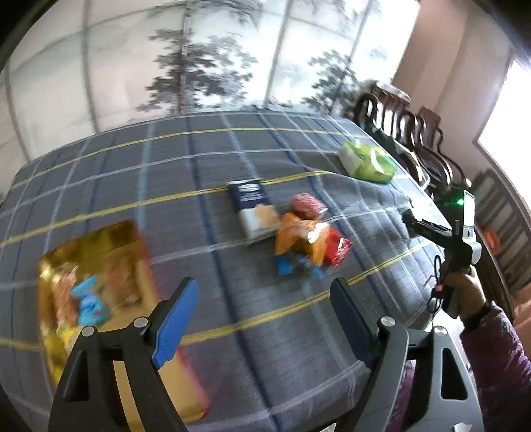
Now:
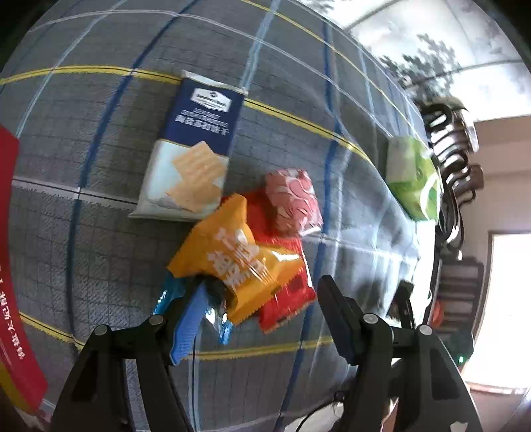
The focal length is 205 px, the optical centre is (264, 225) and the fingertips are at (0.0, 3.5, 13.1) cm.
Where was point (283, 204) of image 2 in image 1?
[304, 207]
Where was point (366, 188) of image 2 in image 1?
[340, 186]
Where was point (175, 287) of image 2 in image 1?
[283, 260]
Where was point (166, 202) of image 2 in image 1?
[261, 229]
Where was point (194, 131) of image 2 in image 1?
[251, 201]
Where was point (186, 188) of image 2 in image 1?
[264, 221]
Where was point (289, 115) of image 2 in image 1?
[281, 178]
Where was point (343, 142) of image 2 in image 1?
[312, 173]
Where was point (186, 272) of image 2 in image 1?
[285, 248]
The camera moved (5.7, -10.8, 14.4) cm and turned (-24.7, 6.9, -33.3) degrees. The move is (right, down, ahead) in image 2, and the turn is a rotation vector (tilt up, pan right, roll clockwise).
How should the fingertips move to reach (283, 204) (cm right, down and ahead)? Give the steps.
Match in image 1: (304, 207)
Lens distortion: small
Corrected for the turn = (304, 207) rotated by (24.7, -6.9, 33.3) degrees = (313, 137)
Disparity in y = 137 - 204 = -67 px
Pixels from centre = 137 - 225 = -88 px
Depth = (focal length · move down - pixels from centre · move ahead) / disparity = (205 · (-10.8) - (-88) · 14.4) / (-67) = (-2214 - (-1267.2)) / (-67) = -946.8 / (-67) = 14.1 cm
Right of the camera = (x - centre x) · depth / focal length = (283 - 264) · 14.1 / 205 = 1.3 cm
Down from the camera = (y - centre y) · depth / focal length = (204 - 225) · 14.1 / 205 = -1.4 cm
From the fingertips = (right, down, depth) - fingertips = (1.3, -1.4, 14.1) - (0.0, 3.5, 13.1) = (1.3, -4.9, 1.0) cm
Between the fingers? no
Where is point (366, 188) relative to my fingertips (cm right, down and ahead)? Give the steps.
Match in image 1: (340, 186)
Lens distortion: too large to triangulate
Depth ≈ 22.5 cm
Right of the camera ≈ 12.5 cm
Down from the camera ≈ -4.6 cm
From the fingertips = (right, down, depth) - fingertips = (12.5, -4.6, 22.5) - (0.0, 3.5, 13.1) = (12.5, -8.1, 9.4) cm
Between the fingers? no
